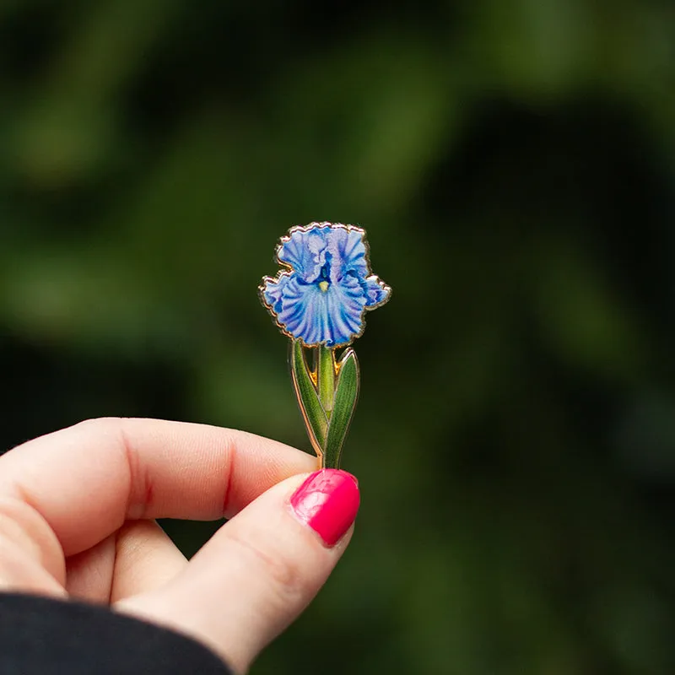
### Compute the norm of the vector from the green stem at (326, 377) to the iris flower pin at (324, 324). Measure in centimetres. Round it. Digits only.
1

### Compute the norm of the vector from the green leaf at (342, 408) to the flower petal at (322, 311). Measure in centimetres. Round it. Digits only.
2

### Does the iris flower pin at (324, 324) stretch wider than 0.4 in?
Yes.

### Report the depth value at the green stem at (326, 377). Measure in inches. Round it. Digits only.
11

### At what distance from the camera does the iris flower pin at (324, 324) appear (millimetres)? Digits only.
278

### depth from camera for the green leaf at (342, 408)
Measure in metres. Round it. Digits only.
0.28

